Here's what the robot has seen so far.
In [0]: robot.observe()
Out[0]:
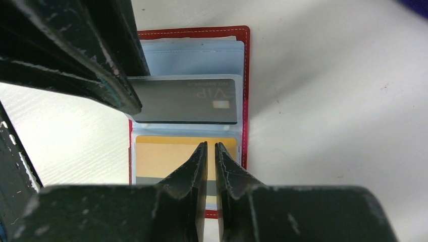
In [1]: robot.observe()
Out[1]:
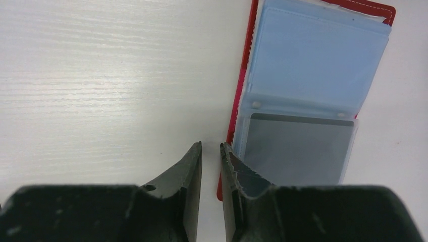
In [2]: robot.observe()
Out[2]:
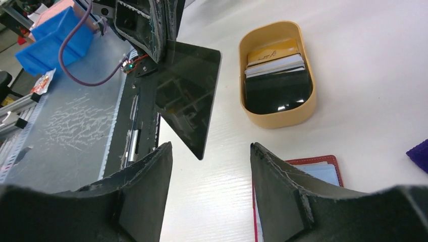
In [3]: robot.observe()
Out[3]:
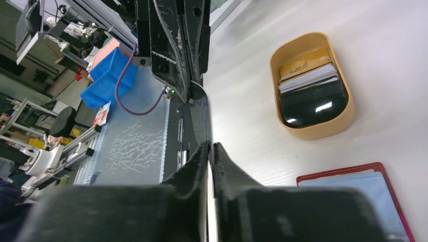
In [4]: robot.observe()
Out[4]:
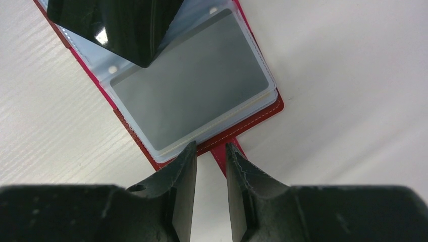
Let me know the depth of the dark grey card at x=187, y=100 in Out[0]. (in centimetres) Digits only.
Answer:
15.2
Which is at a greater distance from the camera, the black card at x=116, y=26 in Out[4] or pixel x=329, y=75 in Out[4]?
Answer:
pixel x=329, y=75 in Out[4]
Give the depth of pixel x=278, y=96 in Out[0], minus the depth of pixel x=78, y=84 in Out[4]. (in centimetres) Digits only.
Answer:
3.4
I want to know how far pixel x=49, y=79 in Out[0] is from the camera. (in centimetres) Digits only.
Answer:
10.9
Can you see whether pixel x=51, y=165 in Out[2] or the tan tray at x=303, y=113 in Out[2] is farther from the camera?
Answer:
pixel x=51, y=165 in Out[2]
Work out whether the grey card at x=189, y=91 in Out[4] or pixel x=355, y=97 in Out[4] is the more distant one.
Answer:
pixel x=355, y=97 in Out[4]
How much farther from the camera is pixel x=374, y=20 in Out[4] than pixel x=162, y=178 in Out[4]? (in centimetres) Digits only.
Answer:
6.1
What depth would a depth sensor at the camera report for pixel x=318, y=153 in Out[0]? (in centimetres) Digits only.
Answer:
17.1
